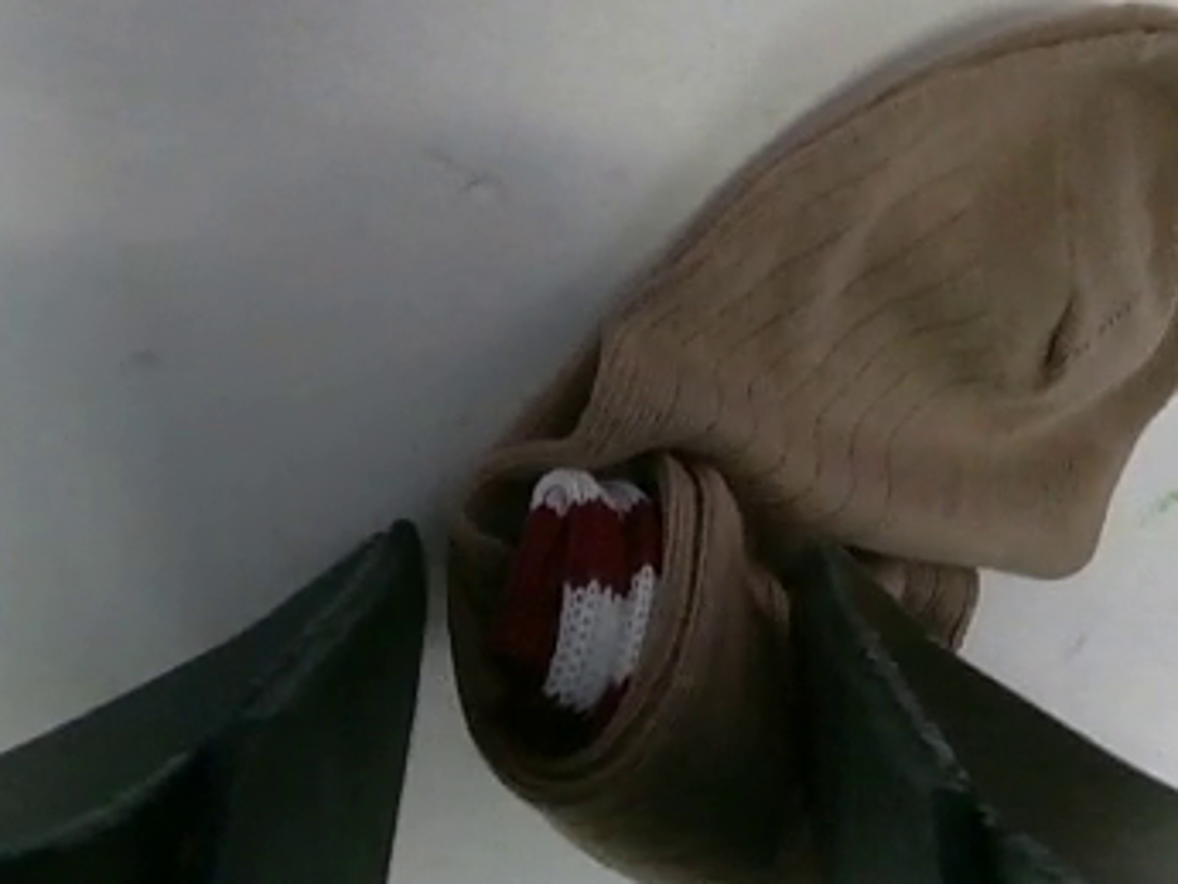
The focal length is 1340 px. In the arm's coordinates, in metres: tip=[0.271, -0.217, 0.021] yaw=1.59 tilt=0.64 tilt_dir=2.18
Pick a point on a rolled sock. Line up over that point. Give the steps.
Rolled sock: pixel (940, 339)
Where the gripper would land: (607, 570)
Offset right in the picture: about 0.048 m
Offset up in the picture: about 0.015 m
Picture right, in the arm's axes = (cos(yaw), sin(yaw)) = (cos(1.59), sin(1.59)) = (-0.019, 1.000)
Picture up, in the arm's axes = (-sin(yaw), cos(yaw)) = (-1.000, -0.019)
Move = offset right * picture right + offset up * picture up = 0.048 * (-0.019, 1.000) + 0.015 * (-1.000, -0.019) = (-0.016, 0.048) m
Goal = tip + move = (0.271, -0.217) + (-0.016, 0.048) = (0.255, -0.169) m
Length of the move = sqrt((-0.016)^2 + 0.048^2) = 0.051 m
Lined up already (within 0.02 m)? 0.051 >= 0.02, so no
